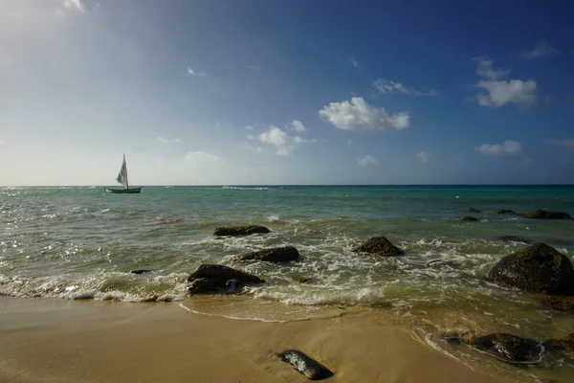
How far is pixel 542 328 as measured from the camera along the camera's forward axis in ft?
17.8

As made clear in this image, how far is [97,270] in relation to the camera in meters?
9.06

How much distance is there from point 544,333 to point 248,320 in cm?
581

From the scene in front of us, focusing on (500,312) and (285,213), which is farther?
(285,213)

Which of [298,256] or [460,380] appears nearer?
[460,380]

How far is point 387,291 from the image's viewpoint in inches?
287

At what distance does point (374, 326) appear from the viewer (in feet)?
17.8

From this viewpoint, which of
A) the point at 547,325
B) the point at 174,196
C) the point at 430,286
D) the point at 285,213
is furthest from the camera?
the point at 174,196

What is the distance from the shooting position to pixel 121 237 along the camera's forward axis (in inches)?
572

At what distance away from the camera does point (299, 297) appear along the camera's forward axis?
6887mm

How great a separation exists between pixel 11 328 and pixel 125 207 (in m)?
31.2

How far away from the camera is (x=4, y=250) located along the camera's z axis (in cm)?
1168

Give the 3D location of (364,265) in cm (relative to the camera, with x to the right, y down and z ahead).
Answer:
(281, 271, 984)

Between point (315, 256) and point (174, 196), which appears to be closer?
point (315, 256)

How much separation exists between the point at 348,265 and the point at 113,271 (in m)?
8.07

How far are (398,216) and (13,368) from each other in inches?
960

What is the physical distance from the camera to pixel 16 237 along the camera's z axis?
1418cm

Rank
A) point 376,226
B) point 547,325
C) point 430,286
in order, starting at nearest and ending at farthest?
1. point 547,325
2. point 430,286
3. point 376,226

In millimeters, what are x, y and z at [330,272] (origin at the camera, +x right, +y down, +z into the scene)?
(1473, 2736, 9133)

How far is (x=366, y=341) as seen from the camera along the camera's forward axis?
15.9 ft

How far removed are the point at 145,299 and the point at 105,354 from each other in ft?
8.01

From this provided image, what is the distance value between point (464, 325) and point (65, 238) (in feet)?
57.0

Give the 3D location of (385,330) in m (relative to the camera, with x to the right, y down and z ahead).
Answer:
(1.91, 2.71, 5.26)
